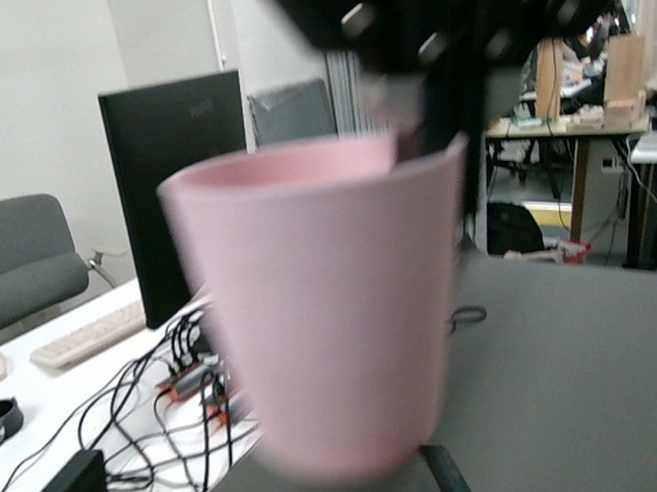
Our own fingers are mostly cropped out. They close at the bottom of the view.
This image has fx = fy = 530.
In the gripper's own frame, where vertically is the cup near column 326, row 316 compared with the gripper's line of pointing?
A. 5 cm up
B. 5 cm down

A

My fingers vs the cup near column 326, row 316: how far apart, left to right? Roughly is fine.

2 cm right

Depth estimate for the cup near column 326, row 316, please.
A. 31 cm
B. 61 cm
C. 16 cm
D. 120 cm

C

